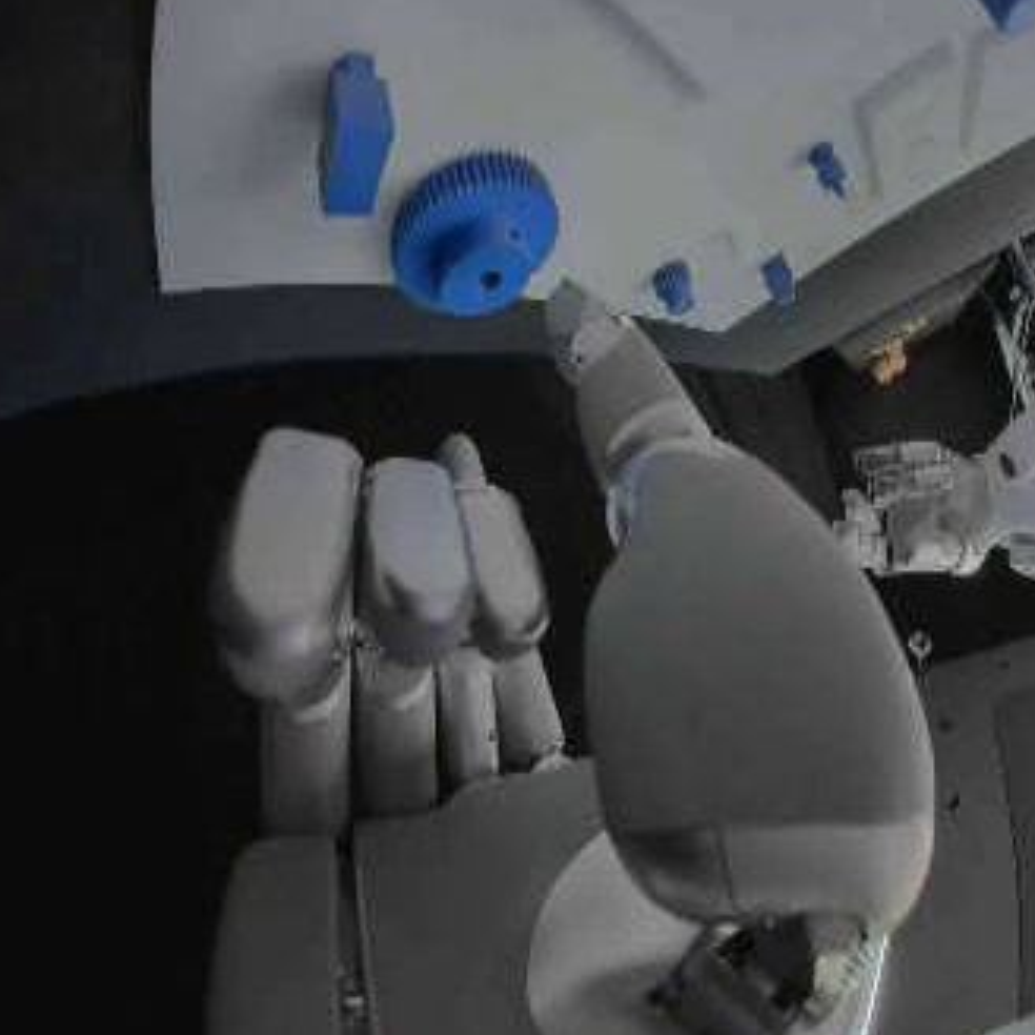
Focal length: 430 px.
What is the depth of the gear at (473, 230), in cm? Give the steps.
Real span ~ 4.7 cm
Edge pixels: (473, 156), (473, 317)
Apparent span = 317 - 156 = 161 px
Distance = focal length * real span / apparent span = 430 * 4.7 / 161 = 12.6 cm
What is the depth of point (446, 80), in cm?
8.6
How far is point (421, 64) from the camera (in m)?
0.079
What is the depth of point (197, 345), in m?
0.128
